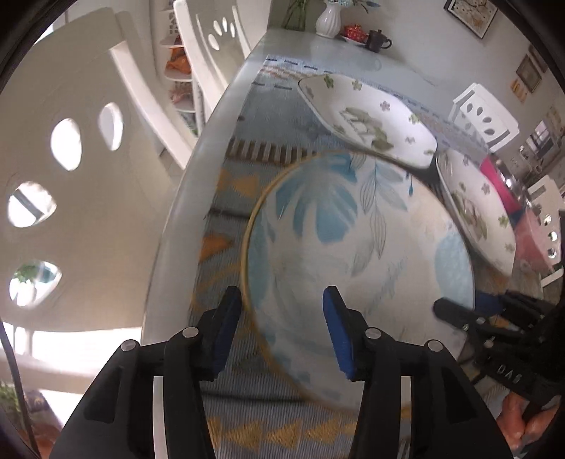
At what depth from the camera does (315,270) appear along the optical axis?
144 mm

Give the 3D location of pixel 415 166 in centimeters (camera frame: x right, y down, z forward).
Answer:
(13.4, -6.8, 17.7)

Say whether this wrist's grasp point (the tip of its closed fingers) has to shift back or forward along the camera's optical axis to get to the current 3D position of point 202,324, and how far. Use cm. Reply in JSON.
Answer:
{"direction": "back", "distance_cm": 4.8}

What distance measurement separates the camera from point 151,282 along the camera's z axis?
13.0 centimetres

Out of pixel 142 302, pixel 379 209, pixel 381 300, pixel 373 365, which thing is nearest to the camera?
pixel 373 365

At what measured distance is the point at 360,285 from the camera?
0.145 metres

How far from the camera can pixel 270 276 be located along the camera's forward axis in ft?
0.418

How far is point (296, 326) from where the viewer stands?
122mm

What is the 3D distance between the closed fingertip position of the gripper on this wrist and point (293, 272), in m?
0.016

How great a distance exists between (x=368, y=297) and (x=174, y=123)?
1.006 feet

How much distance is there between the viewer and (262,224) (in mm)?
131

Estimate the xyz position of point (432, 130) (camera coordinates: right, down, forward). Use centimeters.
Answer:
(29.5, -20.4, 30.6)

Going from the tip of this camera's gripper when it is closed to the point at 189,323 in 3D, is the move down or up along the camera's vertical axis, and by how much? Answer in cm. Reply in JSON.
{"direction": "down", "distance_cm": 2.1}

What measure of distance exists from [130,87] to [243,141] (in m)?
0.159

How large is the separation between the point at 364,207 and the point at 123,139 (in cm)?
25.5

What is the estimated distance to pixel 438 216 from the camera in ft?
0.537

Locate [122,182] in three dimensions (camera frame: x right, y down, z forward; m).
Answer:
(-0.170, -0.058, 0.185)

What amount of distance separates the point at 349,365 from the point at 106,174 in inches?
9.76

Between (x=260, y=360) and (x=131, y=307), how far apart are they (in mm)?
174

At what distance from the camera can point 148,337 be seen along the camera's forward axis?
11.3 cm

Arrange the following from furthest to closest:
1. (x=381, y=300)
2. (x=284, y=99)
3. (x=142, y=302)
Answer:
(x=284, y=99)
(x=142, y=302)
(x=381, y=300)

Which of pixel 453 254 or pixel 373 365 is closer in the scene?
pixel 373 365

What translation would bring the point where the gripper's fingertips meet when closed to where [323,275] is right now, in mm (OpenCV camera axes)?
(30, -7, 13)

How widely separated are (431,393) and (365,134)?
25.9cm

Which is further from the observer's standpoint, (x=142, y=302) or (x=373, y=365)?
(x=142, y=302)

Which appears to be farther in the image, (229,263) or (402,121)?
(402,121)

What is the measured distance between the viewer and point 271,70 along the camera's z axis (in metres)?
0.287
